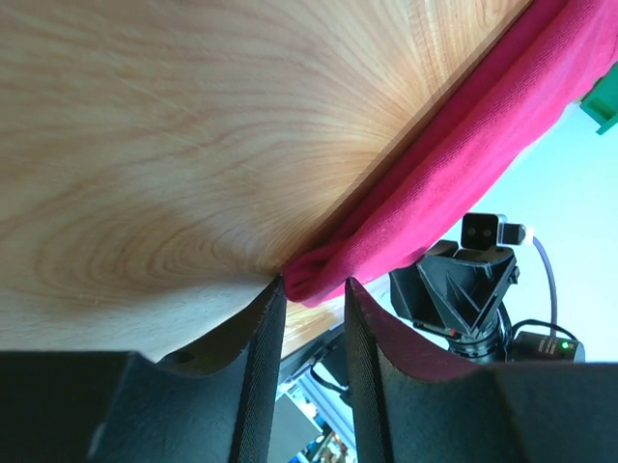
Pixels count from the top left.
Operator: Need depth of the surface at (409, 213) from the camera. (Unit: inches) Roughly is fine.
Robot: 6in.
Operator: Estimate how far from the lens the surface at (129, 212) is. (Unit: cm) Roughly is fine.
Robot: 6cm.
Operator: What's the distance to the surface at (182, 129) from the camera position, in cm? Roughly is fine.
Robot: 6cm.
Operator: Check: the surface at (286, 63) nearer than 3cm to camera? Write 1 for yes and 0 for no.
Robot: 0
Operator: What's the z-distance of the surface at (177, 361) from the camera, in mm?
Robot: 68mm.
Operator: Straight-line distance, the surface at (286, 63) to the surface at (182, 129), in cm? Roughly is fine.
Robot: 2cm.
